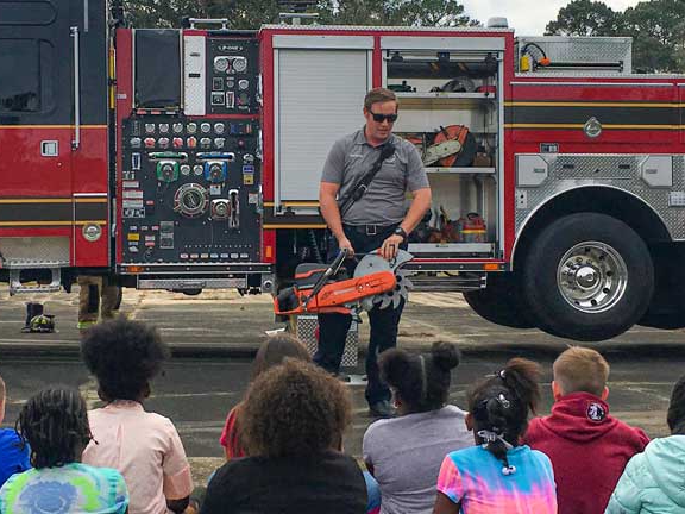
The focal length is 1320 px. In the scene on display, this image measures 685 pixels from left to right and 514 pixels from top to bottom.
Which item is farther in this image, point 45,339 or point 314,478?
point 45,339

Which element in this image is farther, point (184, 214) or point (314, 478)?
point (184, 214)

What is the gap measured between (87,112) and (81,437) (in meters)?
6.54

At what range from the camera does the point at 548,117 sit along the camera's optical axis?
10.4 m

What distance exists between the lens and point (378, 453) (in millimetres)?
4280

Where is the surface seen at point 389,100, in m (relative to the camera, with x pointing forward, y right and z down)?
(7.49, 0.26, -0.88)

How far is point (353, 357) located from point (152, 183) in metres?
2.05

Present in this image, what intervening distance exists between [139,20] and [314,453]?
33.8 m

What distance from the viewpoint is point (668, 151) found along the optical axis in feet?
34.6

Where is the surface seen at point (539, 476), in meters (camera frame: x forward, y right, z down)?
(3.87, 0.57, 0.64)

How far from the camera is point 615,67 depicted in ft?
36.3

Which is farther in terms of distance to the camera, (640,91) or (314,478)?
(640,91)

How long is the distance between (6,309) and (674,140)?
349 inches

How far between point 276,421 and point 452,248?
22.6ft

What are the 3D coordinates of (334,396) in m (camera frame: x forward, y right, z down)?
(3.69, -0.02, 0.39)

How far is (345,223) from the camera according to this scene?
7.75m

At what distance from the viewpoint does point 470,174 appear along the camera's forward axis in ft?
34.6

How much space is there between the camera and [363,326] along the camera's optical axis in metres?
13.9

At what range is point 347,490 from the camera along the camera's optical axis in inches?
143

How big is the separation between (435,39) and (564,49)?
1.39m

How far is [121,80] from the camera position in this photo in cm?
998

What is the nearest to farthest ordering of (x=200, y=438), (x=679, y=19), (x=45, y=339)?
(x=200, y=438)
(x=45, y=339)
(x=679, y=19)

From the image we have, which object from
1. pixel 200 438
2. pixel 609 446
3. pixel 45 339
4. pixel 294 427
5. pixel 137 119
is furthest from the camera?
pixel 45 339
